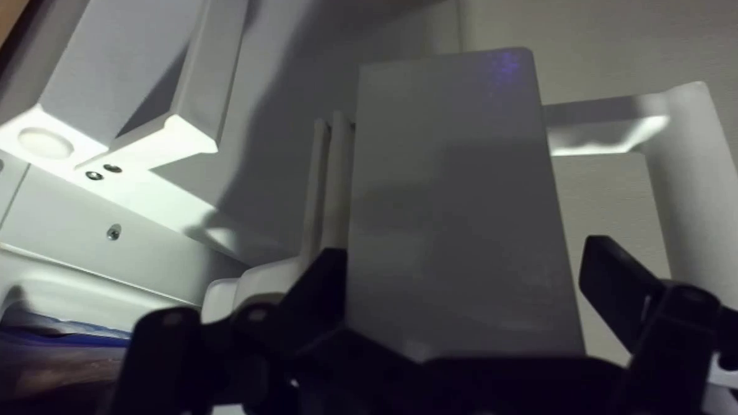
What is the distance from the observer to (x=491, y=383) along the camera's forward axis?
8.8 cm

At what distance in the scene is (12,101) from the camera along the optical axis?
0.275 metres

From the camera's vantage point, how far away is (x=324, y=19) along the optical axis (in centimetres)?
57.2

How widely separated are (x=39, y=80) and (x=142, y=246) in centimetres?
14.2

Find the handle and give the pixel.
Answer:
(694, 181)

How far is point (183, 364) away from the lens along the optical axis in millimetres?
91

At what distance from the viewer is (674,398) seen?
0.074 m

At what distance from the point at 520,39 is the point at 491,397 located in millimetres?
1244

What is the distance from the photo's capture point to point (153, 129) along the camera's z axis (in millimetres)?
252

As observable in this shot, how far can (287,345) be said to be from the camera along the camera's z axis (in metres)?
0.109

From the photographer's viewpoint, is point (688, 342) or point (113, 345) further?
point (113, 345)

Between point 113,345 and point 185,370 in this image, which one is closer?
point 185,370

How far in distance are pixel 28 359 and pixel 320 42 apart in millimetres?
445

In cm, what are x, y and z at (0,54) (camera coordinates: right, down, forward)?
(-26.2, -10.9, 32.8)

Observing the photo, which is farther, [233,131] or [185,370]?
[233,131]

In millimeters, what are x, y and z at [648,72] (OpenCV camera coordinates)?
(594, -288, 958)

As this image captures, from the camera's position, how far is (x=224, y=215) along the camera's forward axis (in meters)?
0.350

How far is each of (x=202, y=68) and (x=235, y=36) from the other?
44 mm
